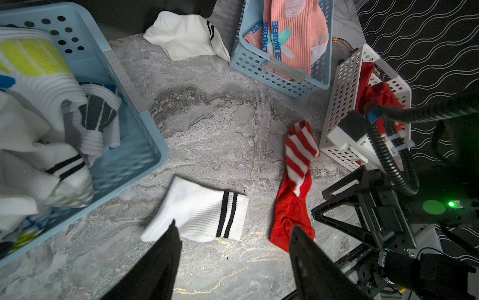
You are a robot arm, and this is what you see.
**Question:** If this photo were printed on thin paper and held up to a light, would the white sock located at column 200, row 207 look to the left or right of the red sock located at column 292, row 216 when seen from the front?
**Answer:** Left.

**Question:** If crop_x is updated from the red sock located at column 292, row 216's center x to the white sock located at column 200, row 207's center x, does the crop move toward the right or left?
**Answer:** Left.

